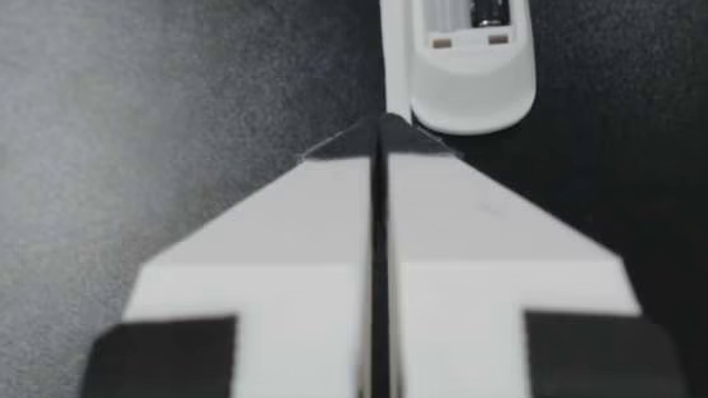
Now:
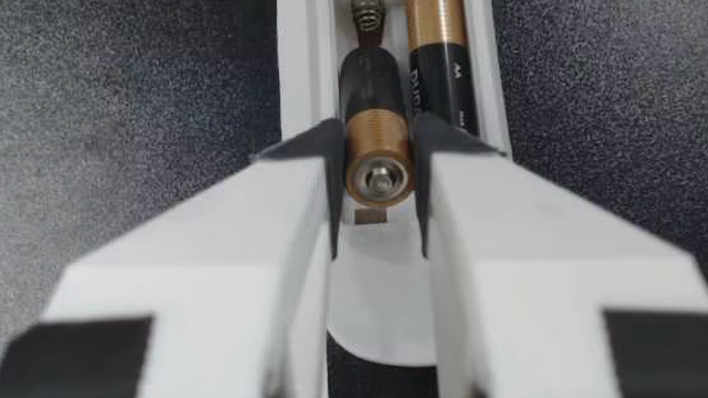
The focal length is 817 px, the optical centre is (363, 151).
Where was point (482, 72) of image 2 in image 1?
out of view
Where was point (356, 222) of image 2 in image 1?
[434, 47]
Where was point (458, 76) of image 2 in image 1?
out of view
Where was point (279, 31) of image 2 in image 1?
out of view
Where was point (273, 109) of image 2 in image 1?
out of view
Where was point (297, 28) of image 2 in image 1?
out of view
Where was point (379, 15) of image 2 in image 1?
out of view
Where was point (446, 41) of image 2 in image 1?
out of view
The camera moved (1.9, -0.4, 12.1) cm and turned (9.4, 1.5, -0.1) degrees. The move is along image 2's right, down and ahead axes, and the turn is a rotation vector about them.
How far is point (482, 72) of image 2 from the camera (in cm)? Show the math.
In image 1: out of view, so can't triangulate
Depth by eye ≈ 18.3 cm
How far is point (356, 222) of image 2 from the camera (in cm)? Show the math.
In image 1: (434, 47)
Lens distortion: small
With the camera's turn undone = (434, 47) rotated by (-9.4, -1.5, 0.1) degrees = (412, 182)
Shift in x = 412 - 356 = 56 px
Pixels from centre = 412 - 363 = 49 px
Depth = (focal length × move right - pixels from centre × move ahead) / shift = (817 × 1.9 - 49 × 12.1) / 56 = (1552.3 - 592.9) / 56 = 959.4 / 56 = 17.1 cm
